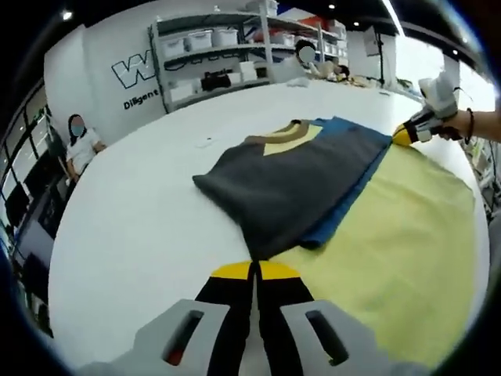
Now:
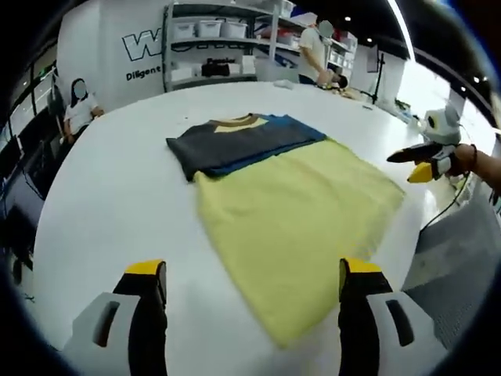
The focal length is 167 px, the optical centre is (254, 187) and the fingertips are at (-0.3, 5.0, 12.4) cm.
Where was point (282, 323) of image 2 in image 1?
out of view
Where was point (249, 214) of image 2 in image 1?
[388, 299]
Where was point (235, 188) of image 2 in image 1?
[354, 257]
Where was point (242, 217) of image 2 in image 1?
[385, 310]
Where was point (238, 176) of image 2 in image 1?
[347, 231]
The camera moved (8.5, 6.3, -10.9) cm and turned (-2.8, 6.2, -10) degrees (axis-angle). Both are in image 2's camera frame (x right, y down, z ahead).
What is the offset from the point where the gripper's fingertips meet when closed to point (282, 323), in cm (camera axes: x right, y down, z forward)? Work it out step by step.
Same point in image 1: out of view, so can't triangulate
Depth ≈ 10.7 cm
Right of the camera ≈ 2.4 cm
Down from the camera ≈ 11.7 cm
Offset = (right, down, depth) - fingertips = (2.4, 11.7, 10.7) - (-0.3, 5.0, 12.4) = (2.7, 6.7, -1.7) cm
Is that point where the fingertips would close? no
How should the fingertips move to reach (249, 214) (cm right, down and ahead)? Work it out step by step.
Same point in image 1: (388, 299)
Lens distortion: too large to triangulate
Depth ≈ 19.3 cm
Right of the camera = (x - centre x) * depth / focal length = (249 - 254) * 19.3 / 167 = -0.6 cm
Down from the camera = (y - centre y) * depth / focal length = (214 - 187) * 19.3 / 167 = 3.1 cm
Offset = (right, down, depth) - fingertips = (-0.6, 3.1, 19.3) - (-0.3, 5.0, 12.4) = (-0.3, -1.9, 6.9) cm
Is that point where the fingertips would close? no
